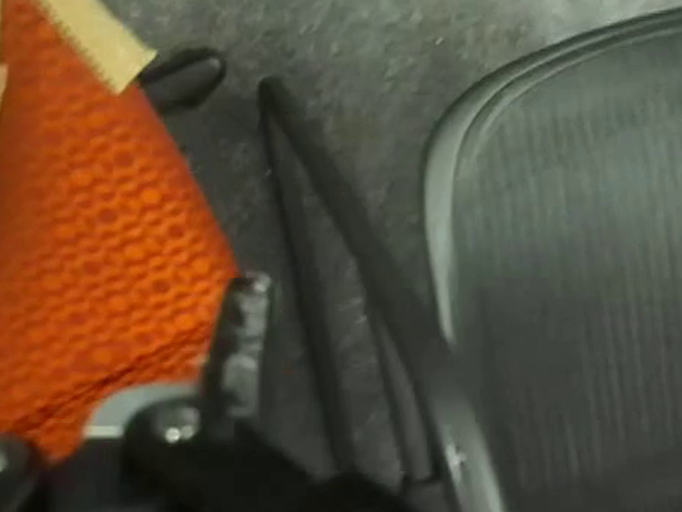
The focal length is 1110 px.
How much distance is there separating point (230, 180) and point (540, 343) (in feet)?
1.570

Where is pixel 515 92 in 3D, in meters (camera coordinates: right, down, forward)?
(0.126, -0.118, 0.794)

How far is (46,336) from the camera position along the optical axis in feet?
2.259

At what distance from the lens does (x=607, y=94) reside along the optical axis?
808 mm

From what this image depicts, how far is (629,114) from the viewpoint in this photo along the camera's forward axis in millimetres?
814

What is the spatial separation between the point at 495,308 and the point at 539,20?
19.51 inches

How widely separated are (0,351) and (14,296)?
36mm

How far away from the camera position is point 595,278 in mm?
830

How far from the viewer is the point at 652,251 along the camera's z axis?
83.5 cm

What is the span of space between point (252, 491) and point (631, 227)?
76.0cm

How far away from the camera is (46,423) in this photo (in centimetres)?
70.3

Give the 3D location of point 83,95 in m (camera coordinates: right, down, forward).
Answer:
(-0.153, -0.096, 0.656)

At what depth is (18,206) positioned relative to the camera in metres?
0.664

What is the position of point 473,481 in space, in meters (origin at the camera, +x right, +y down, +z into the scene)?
(0.071, 0.120, 0.607)

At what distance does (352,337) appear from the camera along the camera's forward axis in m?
1.246

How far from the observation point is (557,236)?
814mm

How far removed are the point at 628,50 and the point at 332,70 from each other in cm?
43.2

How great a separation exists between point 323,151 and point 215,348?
0.753 m
